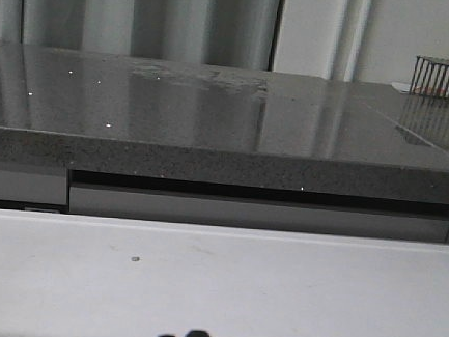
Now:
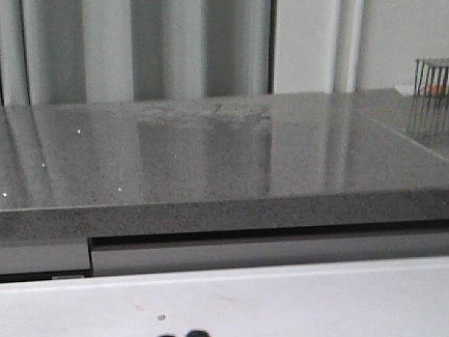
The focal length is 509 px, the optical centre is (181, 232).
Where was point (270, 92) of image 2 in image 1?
[269, 70]
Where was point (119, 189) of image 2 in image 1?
[108, 125]
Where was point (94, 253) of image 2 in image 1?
[73, 189]
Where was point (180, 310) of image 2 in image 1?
[156, 255]
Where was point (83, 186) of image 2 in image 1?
[70, 118]
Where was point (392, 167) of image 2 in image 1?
[384, 146]
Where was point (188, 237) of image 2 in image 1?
[172, 187]
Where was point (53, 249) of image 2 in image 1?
[30, 177]
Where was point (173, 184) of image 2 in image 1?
[164, 129]
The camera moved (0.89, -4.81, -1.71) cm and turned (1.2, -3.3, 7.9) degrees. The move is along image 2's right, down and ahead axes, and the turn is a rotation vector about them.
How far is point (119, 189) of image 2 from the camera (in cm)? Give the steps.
Same point in image 1: (108, 125)
Lens distortion: small
Without the rotation = (108, 125) rotated by (-1.2, 3.3, -7.9) degrees = (125, 146)
Parallax in y = 146 - 189 = -43 px
Pixels from centre = 146 - 232 = -86 px
Depth = (focal length × move down - pixels from centre × move ahead) / parallax = (509 × (-4.81) - (-86) × (-1.71)) / (-43) = (-2448.29 - 147.06) / (-43) = -2595.35 / (-43) = 60.4 cm
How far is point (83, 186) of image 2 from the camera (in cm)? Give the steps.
Same point in image 1: (70, 118)
Lens distortion: small
Without the rotation = (70, 118) rotated by (-1.2, 3.3, -7.9) degrees = (87, 144)
Parallax in y = 144 - 186 = -42 px
Pixels from centre = 144 - 232 = -88 px
Depth = (focal length × move down - pixels from centre × move ahead) / parallax = (509 × (-4.81) - (-88) × (-1.71)) / (-42) = (-2448.29 - 150.48) / (-42) = -2598.77 / (-42) = 61.9 cm
